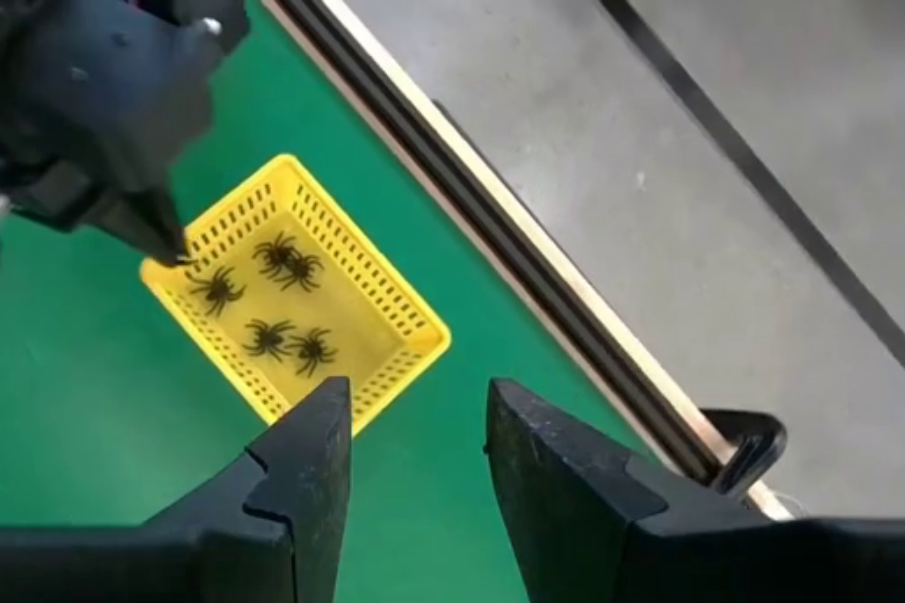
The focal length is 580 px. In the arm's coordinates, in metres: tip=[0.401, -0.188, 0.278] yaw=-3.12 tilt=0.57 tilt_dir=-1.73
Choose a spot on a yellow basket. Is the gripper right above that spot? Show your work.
Yellow basket: at (387, 336)
Where the gripper would land: (348, 425)
Offset right in the picture ≈ 0.025 m
Offset up in the picture ≈ 0.058 m
Picture right, in the arm's axes = (cos(yaw), sin(yaw)) = (cos(-3.12), sin(-3.12)) = (-1.000, -0.022)
Picture up, in the arm's axes = (-sin(yaw), cos(yaw)) = (0.022, -1.000)
Move = offset right · picture right + offset up · picture up = 0.025 · (-1.000, -0.022) + 0.058 · (0.022, -1.000) = (-0.024, -0.059) m
New position = tip + move = (0.401, -0.188) + (-0.024, -0.059) = (0.377, -0.247) m
Length of the move = √((-0.024)² + (-0.059)²) = 0.064 m
Lined up (within 0.02 m)? 0.064 ≥ 0.02, so no
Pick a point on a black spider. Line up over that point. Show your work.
Black spider: at (308, 345)
Where the gripper would land: (348, 425)
Offset right in the picture ≈ -0.028 m
Offset up in the picture ≈ 0.052 m
Picture right, in the arm's axes = (cos(yaw), sin(yaw)) = (cos(-3.12), sin(-3.12)) = (-1.000, -0.022)
Picture up, in the arm's axes = (-sin(yaw), cos(yaw)) = (0.022, -1.000)
Move = offset right · picture right + offset up · picture up = -0.028 · (-1.000, -0.022) + 0.052 · (0.022, -1.000) = (0.029, -0.051) m
New position = tip + move = (0.401, -0.188) + (0.029, -0.051) = (0.430, -0.239) m
Length of the move = √(0.029² + (-0.051)²) = 0.059 m
Lined up before the move (within 0.02 m)? 0.059 ≥ 0.02, so no
